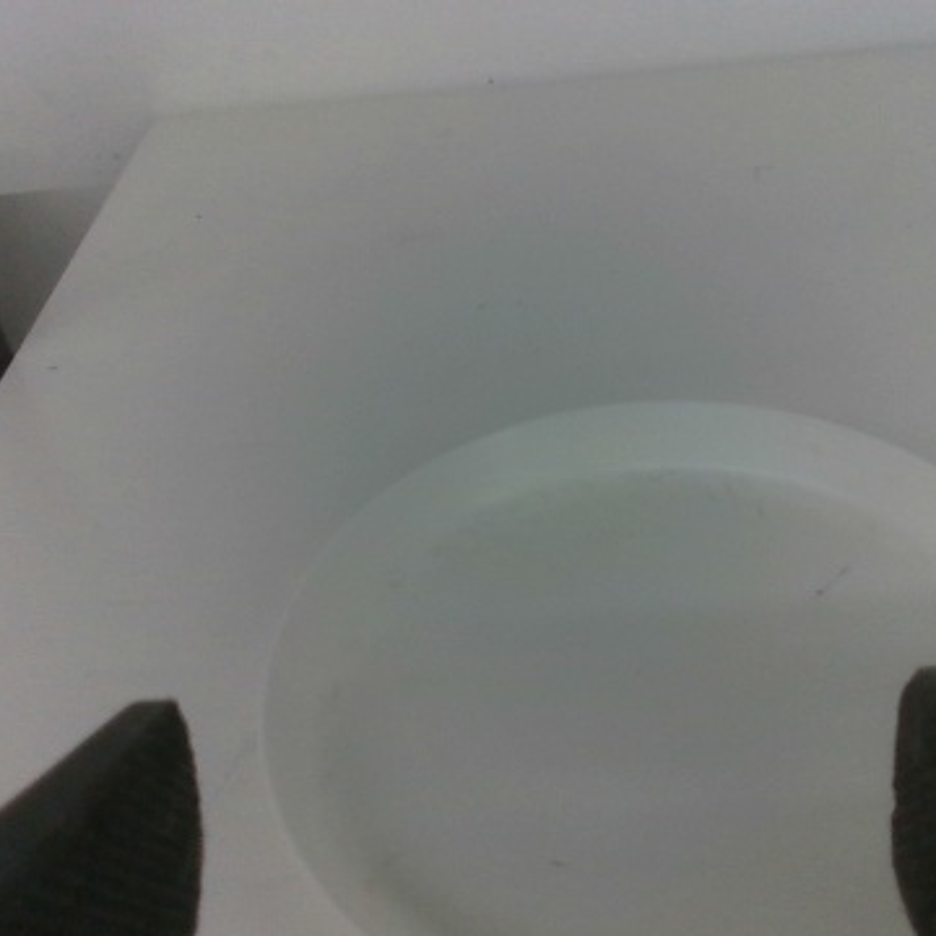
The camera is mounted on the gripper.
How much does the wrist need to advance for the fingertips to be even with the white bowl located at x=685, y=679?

Around 14.2 cm forward.

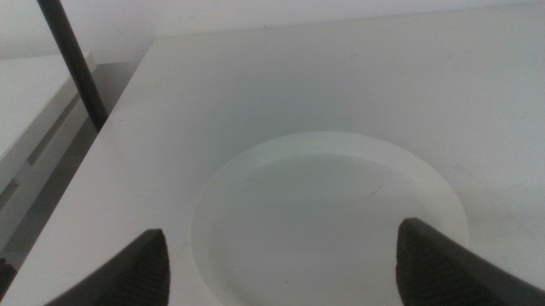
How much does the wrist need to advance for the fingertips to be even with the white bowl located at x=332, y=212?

Around 15.0 cm forward.

